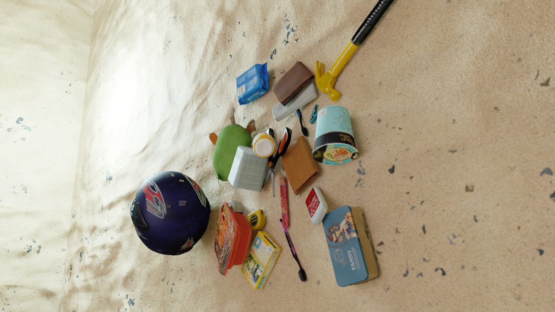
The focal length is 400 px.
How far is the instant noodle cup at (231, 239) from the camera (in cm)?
117.0
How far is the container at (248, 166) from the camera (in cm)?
117.6
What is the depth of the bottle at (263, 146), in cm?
112.8
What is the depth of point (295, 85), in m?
1.120
